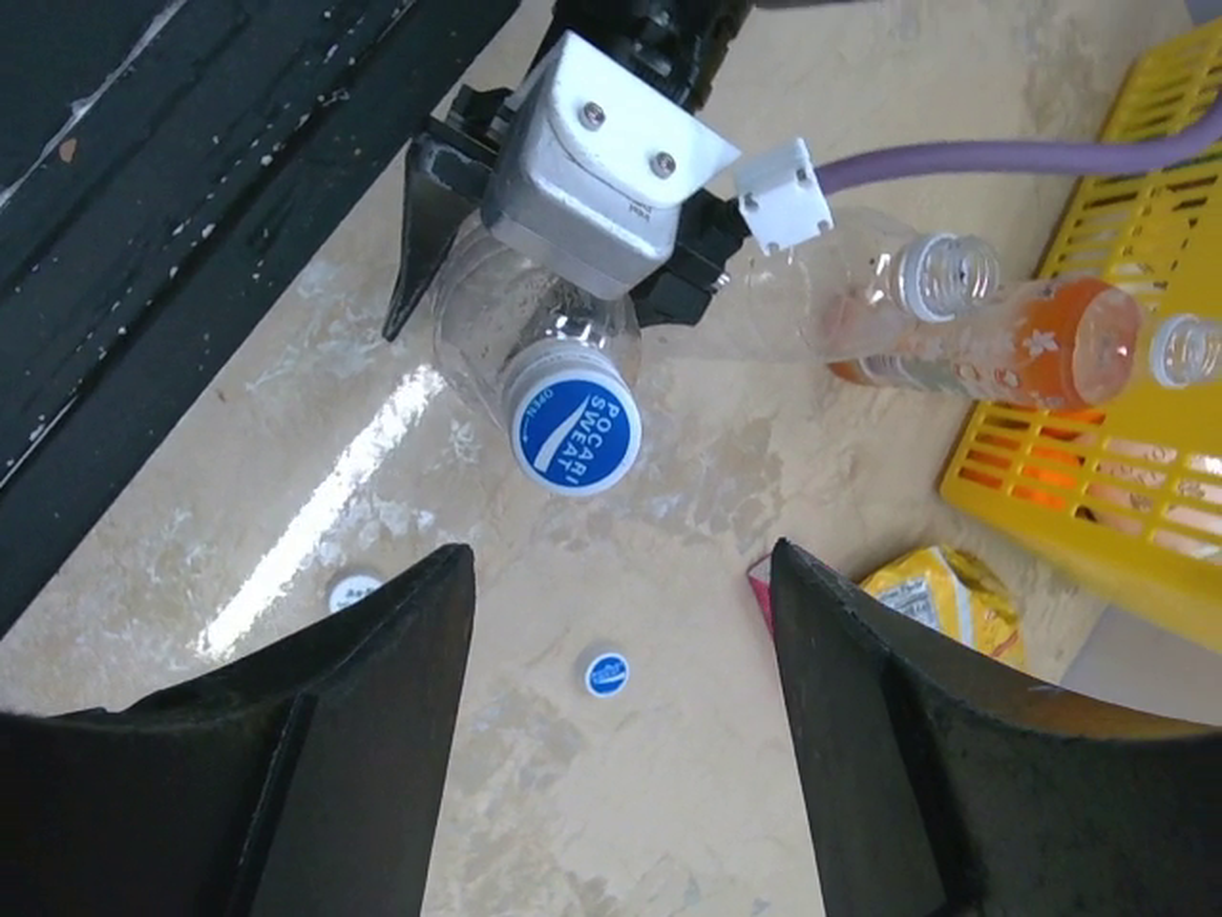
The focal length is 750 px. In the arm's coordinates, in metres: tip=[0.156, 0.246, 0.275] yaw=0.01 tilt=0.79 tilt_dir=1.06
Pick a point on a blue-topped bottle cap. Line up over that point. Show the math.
Blue-topped bottle cap: pixel (569, 409)
Going straight down, the gripper lands at: (391, 404)
Offset right in the picture ≈ 0.001 m
Offset up in the picture ≈ 0.027 m
Picture right, in the arm's axes = (cos(yaw), sin(yaw)) = (cos(0.01), sin(0.01)) = (1.000, 0.010)
Picture up, in the arm's axes = (-sin(yaw), cos(yaw)) = (-0.010, 1.000)
Move = offset right · picture right + offset up · picture up = 0.001 · (1.000, 0.010) + 0.027 · (-0.010, 1.000) = (0.001, 0.027) m
Goal = tip + move = (0.156, 0.246) + (0.001, 0.027) = (0.157, 0.273) m
Distance to move = √(0.001² + 0.027²) = 0.027 m
Already lined up (within 0.02 m)? 0.027 ≥ 0.02, so no
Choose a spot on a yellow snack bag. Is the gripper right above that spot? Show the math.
Yellow snack bag: pixel (940, 587)
Going straight down, the gripper lands at: (391, 404)
Offset right in the picture ≈ 0.360 m
Offset up in the picture ≈ -0.146 m
Picture right, in the arm's axes = (cos(yaw), sin(yaw)) = (cos(0.01), sin(0.01)) = (1.000, 0.010)
Picture up, in the arm's axes = (-sin(yaw), cos(yaw)) = (-0.010, 1.000)
Move = offset right · picture right + offset up · picture up = 0.360 · (1.000, 0.010) + (-0.146) · (-0.010, 1.000) = (0.361, -0.142) m
Goal = tip + move = (0.156, 0.246) + (0.361, -0.142) = (0.517, 0.104) m
Distance to move = √(0.361² + (-0.142)²) = 0.388 m
Lined up (within 0.02 m)? 0.388 ≥ 0.02, so no
